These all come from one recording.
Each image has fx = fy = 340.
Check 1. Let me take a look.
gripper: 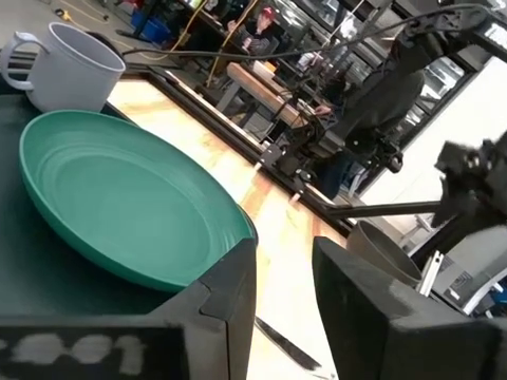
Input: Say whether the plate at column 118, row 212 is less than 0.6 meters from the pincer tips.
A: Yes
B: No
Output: A: Yes
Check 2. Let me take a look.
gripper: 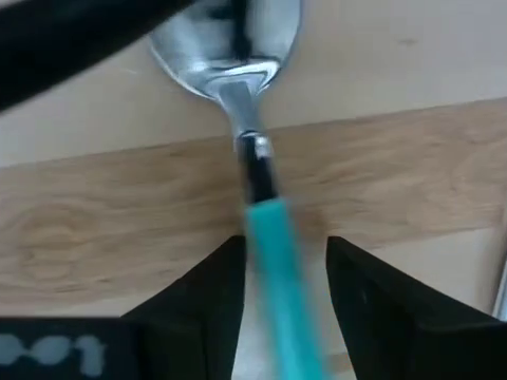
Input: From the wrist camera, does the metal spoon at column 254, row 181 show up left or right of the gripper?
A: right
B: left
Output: B: left
